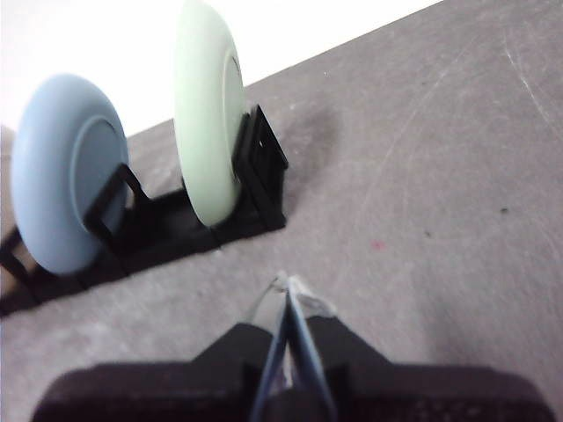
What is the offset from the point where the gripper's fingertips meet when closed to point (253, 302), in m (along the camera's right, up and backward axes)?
(-0.027, -0.047, -0.178)

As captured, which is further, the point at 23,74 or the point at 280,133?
the point at 23,74

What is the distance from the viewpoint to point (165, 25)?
704 mm

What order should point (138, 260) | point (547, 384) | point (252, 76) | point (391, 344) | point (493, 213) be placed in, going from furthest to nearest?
point (252, 76) > point (138, 260) > point (493, 213) > point (391, 344) > point (547, 384)

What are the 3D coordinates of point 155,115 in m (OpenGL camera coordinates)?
(-0.271, 0.192, -0.809)

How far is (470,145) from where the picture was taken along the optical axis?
1.137ft

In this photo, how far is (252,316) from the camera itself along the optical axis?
9.9 centimetres

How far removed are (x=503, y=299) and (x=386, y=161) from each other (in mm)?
183

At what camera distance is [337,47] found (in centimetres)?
70.7

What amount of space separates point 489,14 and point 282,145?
13.29 inches

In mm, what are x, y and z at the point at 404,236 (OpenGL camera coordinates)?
(87, -20, -298)

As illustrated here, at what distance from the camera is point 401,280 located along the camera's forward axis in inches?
10.63

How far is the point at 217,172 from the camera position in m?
0.309

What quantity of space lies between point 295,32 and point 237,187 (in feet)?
1.533

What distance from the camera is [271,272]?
33.0cm

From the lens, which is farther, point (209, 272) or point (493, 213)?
point (209, 272)

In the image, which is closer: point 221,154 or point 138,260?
point 221,154

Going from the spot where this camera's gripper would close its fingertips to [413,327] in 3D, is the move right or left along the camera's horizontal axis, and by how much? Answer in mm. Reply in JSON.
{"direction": "right", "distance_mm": 75}

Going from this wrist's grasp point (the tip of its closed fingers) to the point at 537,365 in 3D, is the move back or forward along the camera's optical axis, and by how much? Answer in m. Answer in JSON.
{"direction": "forward", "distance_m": 0.064}

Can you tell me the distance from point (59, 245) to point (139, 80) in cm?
50.6

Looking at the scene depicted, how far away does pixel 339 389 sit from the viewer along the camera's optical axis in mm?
64

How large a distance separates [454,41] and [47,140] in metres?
0.486

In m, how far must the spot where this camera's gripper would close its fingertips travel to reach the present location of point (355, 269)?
0.169

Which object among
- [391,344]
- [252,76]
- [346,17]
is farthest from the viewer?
[252,76]

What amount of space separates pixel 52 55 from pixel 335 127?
1.946ft

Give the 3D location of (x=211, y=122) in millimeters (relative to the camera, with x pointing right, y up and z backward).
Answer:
(-56, 64, -291)

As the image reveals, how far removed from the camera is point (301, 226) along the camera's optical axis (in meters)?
0.360
